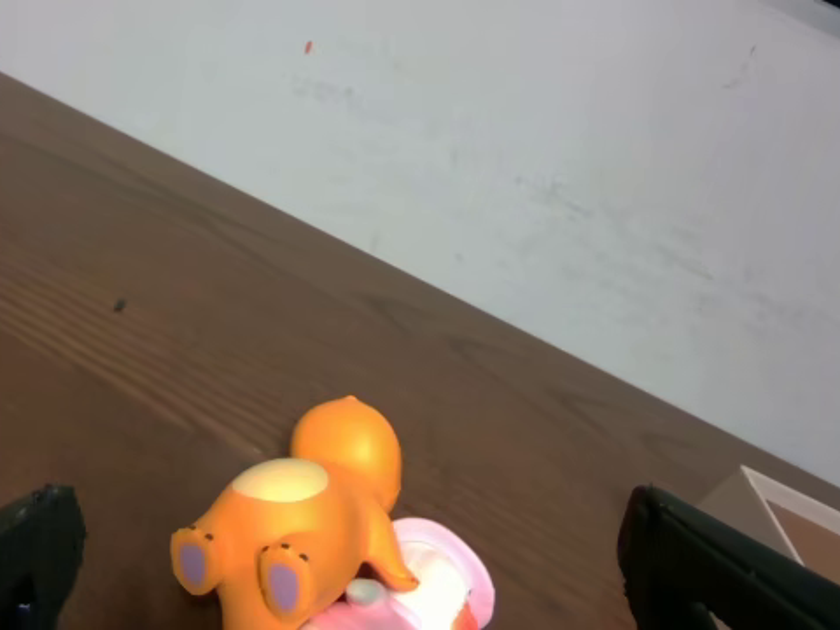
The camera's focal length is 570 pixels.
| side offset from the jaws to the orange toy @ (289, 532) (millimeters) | left by 19 |
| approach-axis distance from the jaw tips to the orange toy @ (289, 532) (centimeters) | 8.4 |
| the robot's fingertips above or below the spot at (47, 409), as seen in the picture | below |
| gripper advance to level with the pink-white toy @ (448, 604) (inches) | 3.5 |
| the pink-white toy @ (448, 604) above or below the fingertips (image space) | below |
